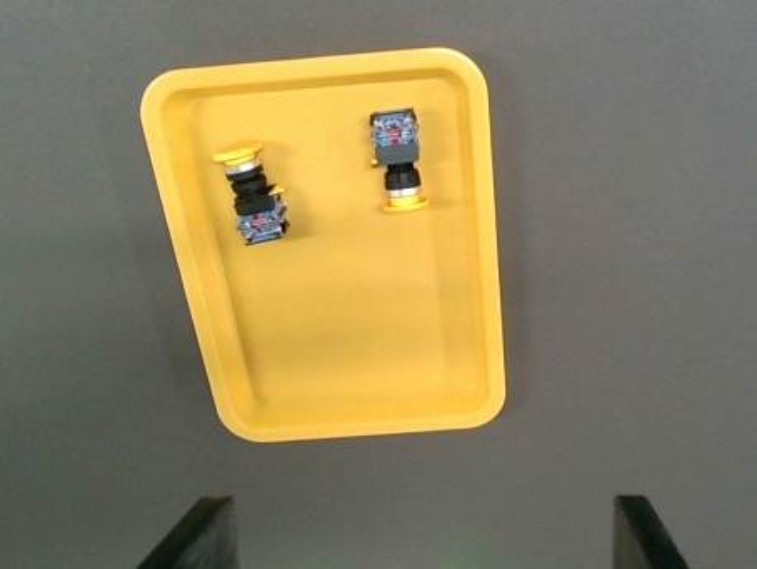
the yellow tray_width ... 273 millimetres
the yellow tray range from camera ... 609 millimetres
